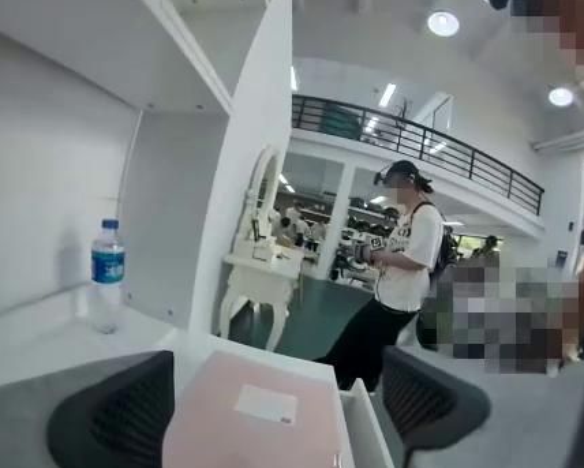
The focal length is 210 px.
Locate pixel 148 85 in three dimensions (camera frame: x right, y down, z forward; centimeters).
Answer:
(-25.1, -27.4, 28.1)

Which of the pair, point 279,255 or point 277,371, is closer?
point 277,371

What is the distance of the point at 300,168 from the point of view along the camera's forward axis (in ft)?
13.794

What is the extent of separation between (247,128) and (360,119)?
397.4cm

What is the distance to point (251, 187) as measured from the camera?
136.6 cm

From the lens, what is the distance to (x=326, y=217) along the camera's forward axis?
4123 millimetres

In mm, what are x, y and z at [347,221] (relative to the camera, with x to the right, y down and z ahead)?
(1114, -256, 4107)

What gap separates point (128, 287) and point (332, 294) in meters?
3.220

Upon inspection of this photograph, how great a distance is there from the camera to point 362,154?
13.022 ft

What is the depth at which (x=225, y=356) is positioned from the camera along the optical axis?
328 millimetres

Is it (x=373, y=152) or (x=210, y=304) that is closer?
(x=210, y=304)

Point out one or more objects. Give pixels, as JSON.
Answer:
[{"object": "water bottle", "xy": [107, 270]}]

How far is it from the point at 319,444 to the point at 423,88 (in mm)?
5833

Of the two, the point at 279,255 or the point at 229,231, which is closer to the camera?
the point at 229,231

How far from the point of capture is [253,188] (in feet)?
4.473

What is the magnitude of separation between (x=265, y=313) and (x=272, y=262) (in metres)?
1.079

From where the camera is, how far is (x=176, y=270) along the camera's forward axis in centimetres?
41.8

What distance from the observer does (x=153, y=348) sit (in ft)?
1.038
